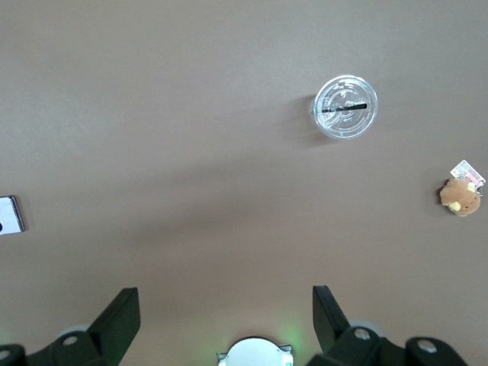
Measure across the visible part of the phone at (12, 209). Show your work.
True span: about 8.7 cm
Edge pixels: (12, 195), (12, 233)
Span in pixels = 233 - 195 = 38 px
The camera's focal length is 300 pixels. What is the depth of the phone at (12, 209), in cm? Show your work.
Depth = focal length * true span / span in pixels = 300 * 8.7 / 38 = 68.7 cm
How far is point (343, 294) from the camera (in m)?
0.684
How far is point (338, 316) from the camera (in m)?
0.118
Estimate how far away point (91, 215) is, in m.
0.659
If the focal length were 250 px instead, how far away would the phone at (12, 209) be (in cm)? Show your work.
Depth = focal length * true span / span in pixels = 250 * 8.7 / 38 = 57.2 cm
